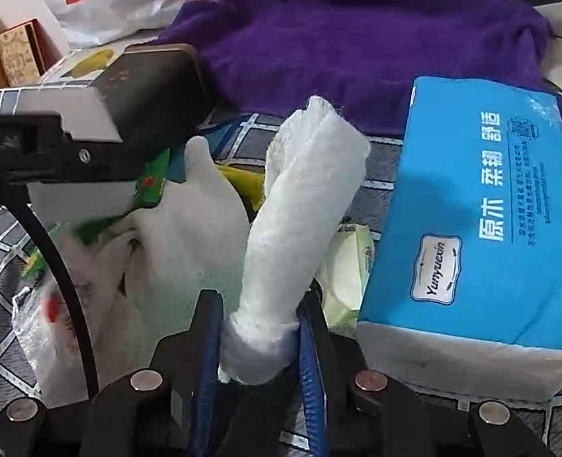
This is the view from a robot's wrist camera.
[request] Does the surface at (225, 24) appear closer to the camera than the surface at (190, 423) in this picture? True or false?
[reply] False.
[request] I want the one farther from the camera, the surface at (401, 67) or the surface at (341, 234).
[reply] The surface at (401, 67) lies farther out.
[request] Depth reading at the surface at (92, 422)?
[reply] The surface at (92, 422) sits about 2.4 in away.
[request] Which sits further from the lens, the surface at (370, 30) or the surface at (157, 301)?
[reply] The farther one is the surface at (370, 30).
